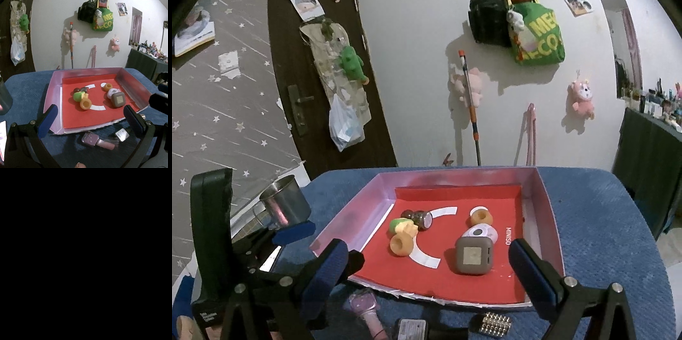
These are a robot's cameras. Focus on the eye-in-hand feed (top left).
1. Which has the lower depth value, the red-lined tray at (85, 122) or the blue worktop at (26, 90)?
That's the red-lined tray.
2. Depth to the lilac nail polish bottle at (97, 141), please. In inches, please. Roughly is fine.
The camera is 6 in from the lilac nail polish bottle at (97, 141).
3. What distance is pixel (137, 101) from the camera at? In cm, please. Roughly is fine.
The depth is 25 cm.
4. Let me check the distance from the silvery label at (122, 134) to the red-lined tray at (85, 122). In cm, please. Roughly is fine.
Straight line: 10 cm.
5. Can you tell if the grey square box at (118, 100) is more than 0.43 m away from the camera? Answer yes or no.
No
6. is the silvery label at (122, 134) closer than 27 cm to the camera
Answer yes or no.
Yes
